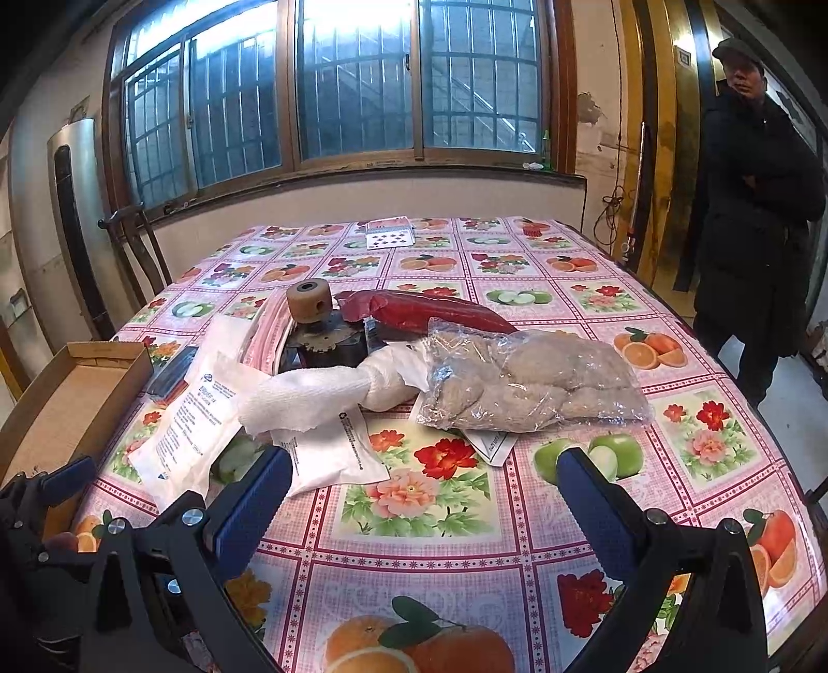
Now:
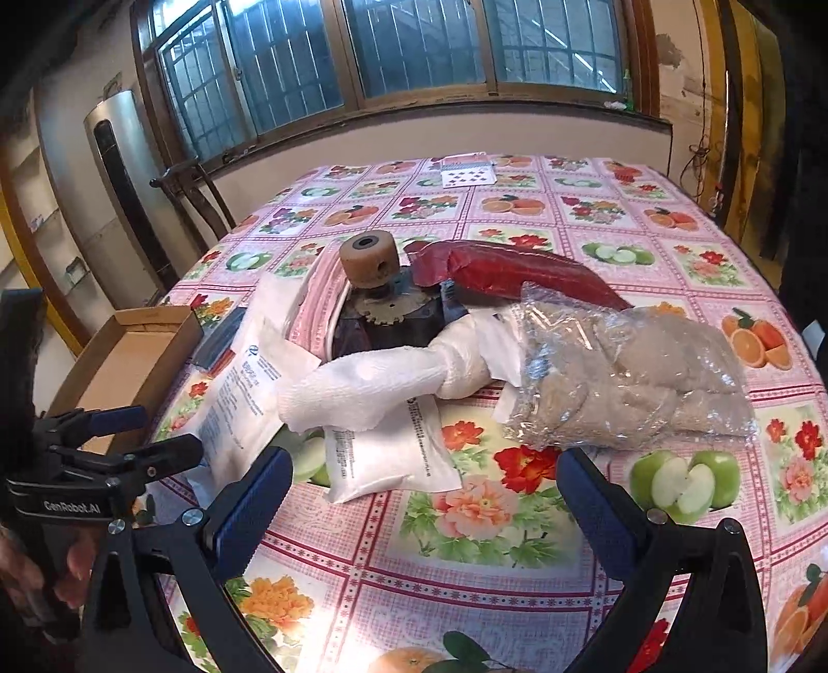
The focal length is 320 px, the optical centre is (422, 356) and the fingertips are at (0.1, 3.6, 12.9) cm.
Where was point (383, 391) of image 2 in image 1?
[323, 393]
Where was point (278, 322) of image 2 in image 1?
[231, 353]
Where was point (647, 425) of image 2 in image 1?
[537, 411]
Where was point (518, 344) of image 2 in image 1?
[426, 364]
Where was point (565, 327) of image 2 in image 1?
[464, 348]
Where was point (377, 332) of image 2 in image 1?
[314, 359]
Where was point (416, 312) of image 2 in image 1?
[346, 341]
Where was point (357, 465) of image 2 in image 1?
[301, 465]
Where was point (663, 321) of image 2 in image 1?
[551, 339]
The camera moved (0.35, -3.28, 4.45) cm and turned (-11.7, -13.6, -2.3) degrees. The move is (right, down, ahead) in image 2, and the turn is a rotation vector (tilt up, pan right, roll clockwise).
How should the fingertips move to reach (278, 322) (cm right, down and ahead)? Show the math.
In image 1: (231, 353)
Lens distortion: too large to triangulate
Estimated depth ≈ 20.9 cm
Right of the camera ≈ -10.2 cm
Down from the camera ≈ -2.4 cm
From the fingertips = (right, down, depth) − fingertips = (-10.2, -2.4, 20.9) − (0.1, 3.6, 12.9) = (-10.3, -6.0, 8.0) cm
Between the fingers? no
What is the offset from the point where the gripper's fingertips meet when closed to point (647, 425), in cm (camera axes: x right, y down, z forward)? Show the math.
In image 1: (537, 411)
Lens distortion: too large to triangulate
Estimated depth ≈ 12.7 cm
Right of the camera ≈ 11.2 cm
Down from the camera ≈ 3.4 cm
From the fingertips = (right, down, depth) − fingertips = (11.2, 3.4, 12.7) − (0.1, 3.6, 12.9) = (11.1, -0.2, -0.2) cm
Between the fingers? no
